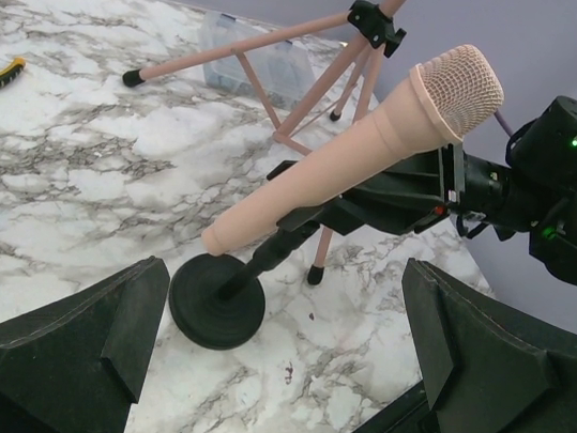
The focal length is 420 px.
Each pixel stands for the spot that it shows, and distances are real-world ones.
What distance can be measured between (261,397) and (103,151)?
328 mm

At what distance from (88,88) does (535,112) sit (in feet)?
2.387

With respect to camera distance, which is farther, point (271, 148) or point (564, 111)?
point (271, 148)

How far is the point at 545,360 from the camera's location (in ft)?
0.209

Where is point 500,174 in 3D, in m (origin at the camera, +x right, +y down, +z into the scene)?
(0.189, -0.037, 0.366)

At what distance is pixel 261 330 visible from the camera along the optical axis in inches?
19.04

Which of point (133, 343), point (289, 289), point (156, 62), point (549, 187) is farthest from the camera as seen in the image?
point (156, 62)

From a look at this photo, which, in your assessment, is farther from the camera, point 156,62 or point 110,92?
point 156,62

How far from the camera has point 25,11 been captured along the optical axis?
53.0 centimetres

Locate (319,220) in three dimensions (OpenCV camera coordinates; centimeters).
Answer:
(2.4, 0.3, 32.8)

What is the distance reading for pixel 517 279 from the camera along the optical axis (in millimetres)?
797

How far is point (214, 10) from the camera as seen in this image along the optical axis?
2.535 ft

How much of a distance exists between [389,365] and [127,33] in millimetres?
597

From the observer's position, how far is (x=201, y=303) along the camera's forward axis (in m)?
0.444

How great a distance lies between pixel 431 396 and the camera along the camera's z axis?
0.391ft

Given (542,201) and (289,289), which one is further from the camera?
(289,289)

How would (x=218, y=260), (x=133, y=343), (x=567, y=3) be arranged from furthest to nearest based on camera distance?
(x=567, y=3)
(x=218, y=260)
(x=133, y=343)

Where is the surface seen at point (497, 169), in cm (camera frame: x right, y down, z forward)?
(18.7, -4.2, 36.8)

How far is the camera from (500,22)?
76.1 cm

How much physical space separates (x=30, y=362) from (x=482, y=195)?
35.7 centimetres

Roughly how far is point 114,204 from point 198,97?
0.236 m

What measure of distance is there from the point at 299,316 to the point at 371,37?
0.340 metres

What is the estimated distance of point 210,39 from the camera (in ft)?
2.247
